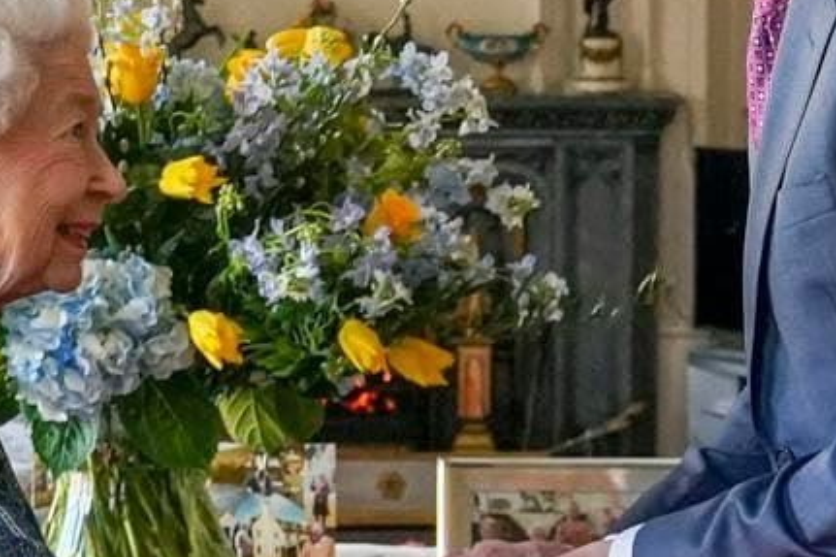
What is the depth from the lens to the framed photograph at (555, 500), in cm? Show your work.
Edges: (437, 471), (670, 471)
Actual span across the view ~ 26.3 cm
Span in pixels = 670 - 437 = 233 px
Focal length ~ 2180 px
Depth = focal length * actual span / span in pixels = 2180 * 26.3 / 233 = 246.1 cm
